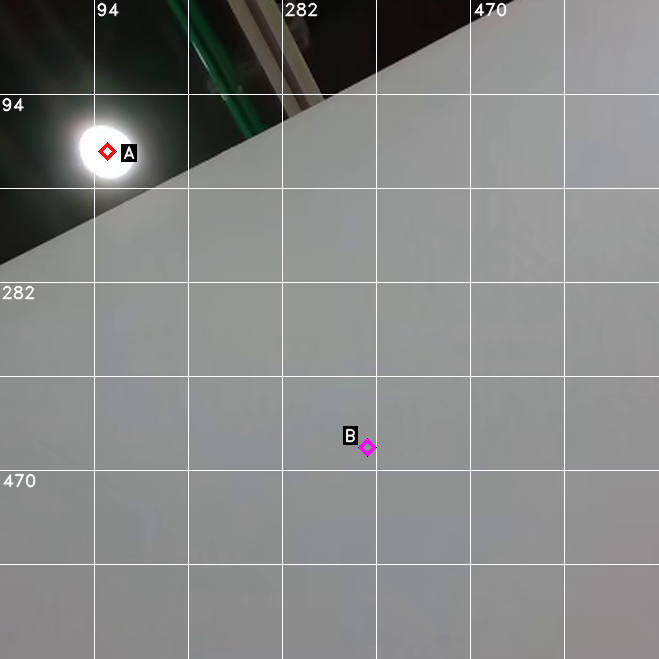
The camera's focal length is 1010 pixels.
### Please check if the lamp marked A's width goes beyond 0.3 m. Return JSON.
{"answer": false}

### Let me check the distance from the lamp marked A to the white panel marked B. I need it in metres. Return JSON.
{"answer_m": 3.23}

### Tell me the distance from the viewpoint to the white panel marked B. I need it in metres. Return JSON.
{"answer_m": 0.72}

